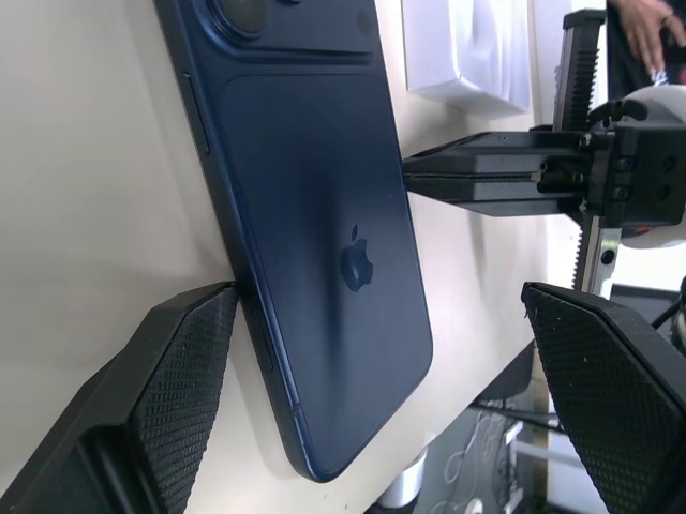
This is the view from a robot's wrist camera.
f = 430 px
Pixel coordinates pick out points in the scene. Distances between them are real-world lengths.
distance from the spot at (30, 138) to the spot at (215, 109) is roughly 1.4 in
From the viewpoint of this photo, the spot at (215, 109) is 3.5 in away.
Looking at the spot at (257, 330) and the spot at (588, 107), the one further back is the spot at (588, 107).
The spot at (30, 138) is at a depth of 2.8 in.
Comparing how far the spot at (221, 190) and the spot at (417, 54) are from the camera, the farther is the spot at (417, 54).
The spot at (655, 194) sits 5.9 in from the camera.
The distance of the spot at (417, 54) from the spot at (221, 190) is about 4.1 in.
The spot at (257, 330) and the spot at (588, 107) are 6.4 in apart.
